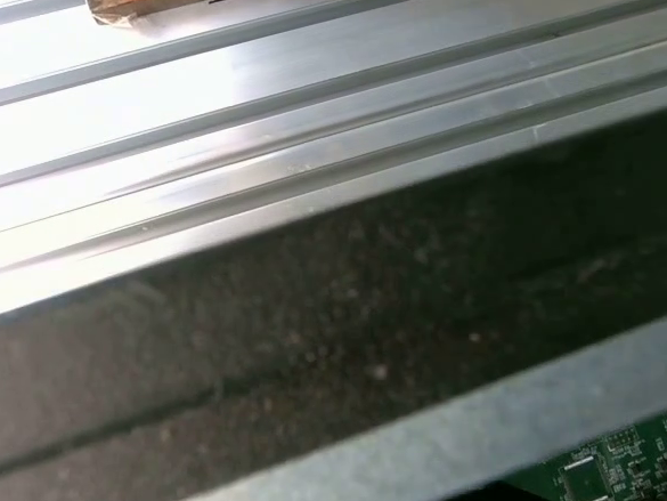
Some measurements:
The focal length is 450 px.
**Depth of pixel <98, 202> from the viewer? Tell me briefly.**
The camera sees pixel <98, 202> at a depth of 7.7 inches.

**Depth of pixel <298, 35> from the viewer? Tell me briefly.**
The camera sees pixel <298, 35> at a depth of 8.5 inches.

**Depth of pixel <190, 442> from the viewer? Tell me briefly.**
The camera sees pixel <190, 442> at a depth of 1.0 inches.

